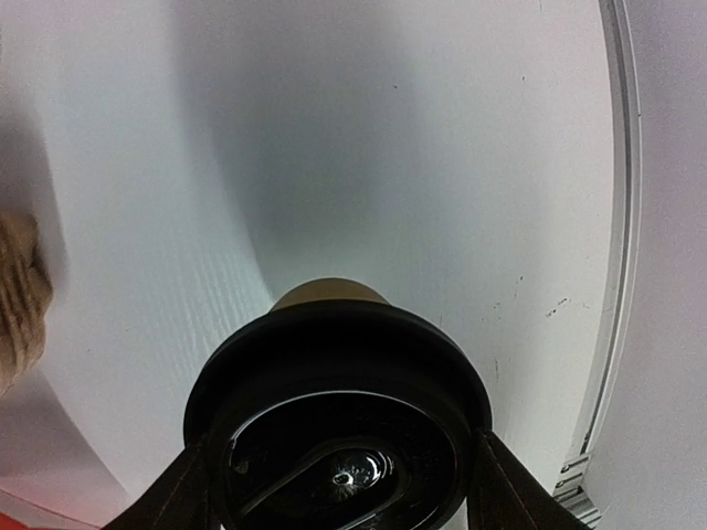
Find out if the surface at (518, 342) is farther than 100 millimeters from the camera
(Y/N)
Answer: Y
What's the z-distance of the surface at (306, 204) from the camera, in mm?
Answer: The z-distance from the camera to the surface at (306, 204) is 194 millimeters.
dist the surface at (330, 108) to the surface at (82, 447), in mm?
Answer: From the surface at (330, 108) to the surface at (82, 447) it is 315 millimeters.
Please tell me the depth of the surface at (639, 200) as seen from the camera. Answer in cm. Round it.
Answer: In camera coordinates, the surface at (639, 200) has a depth of 23 centimeters.
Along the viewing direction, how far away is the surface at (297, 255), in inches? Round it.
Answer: The surface at (297, 255) has a depth from the camera of 8 inches.
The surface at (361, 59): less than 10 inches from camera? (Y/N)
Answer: Y
